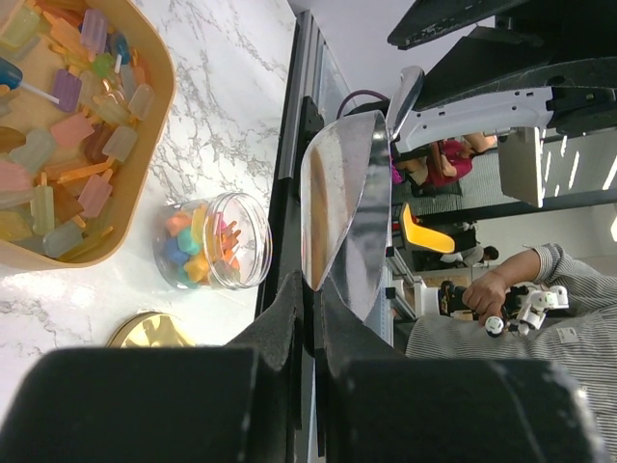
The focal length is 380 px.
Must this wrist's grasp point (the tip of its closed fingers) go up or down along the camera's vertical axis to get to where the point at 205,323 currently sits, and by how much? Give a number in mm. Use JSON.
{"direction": "down", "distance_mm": 66}

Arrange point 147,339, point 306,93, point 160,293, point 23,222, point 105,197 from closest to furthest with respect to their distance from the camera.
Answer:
point 23,222, point 105,197, point 147,339, point 160,293, point 306,93

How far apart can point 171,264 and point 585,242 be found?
168.63 inches

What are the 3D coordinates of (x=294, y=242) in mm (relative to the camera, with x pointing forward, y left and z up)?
(534, 27, -14)

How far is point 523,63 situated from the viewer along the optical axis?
0.682 feet

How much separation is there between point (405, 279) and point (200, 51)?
871mm

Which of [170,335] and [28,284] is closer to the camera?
[28,284]

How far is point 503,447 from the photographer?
29 mm

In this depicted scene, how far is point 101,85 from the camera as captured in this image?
10.44 inches

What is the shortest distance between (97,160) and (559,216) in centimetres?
454.2

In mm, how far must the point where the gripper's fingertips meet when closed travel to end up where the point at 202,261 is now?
183

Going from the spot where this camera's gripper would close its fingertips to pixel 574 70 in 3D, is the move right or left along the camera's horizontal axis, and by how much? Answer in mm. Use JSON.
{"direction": "right", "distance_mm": 142}

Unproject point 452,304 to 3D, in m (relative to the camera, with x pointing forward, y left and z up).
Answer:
(1.103, -0.405, -0.209)

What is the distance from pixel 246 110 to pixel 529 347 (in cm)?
69.9

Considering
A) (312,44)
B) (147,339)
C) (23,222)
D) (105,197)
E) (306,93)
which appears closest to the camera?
(23,222)

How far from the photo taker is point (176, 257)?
0.998 feet

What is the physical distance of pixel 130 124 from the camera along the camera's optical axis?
0.906 ft

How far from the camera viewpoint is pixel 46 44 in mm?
239

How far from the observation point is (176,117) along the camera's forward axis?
0.351 metres

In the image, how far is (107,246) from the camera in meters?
0.226

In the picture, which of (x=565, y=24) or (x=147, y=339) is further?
(x=147, y=339)

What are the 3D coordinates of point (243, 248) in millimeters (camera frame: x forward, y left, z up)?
(359, 67, -15)

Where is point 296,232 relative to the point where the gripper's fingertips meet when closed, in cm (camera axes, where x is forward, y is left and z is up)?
(39.5, 2.3, 1.8)

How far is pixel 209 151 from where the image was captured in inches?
15.30

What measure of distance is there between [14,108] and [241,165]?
244 mm

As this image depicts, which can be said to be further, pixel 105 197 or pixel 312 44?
pixel 312 44
